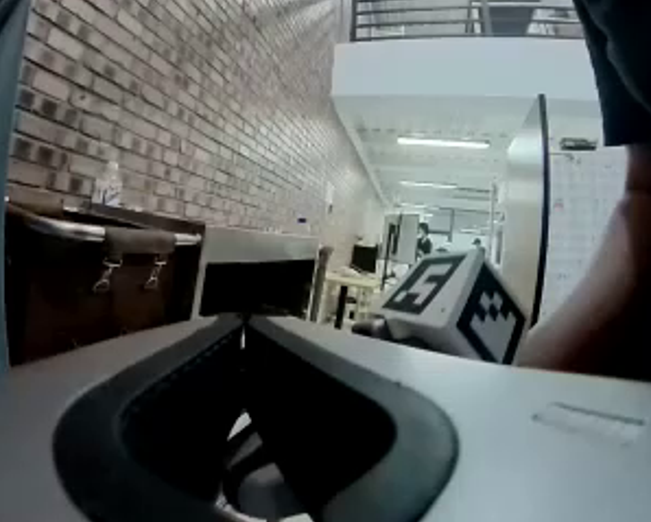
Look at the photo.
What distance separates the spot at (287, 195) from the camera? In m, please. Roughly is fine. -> 2.36
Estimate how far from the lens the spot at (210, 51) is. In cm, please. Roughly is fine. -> 115
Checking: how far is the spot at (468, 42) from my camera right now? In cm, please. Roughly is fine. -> 270
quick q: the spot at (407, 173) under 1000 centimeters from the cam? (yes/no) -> yes
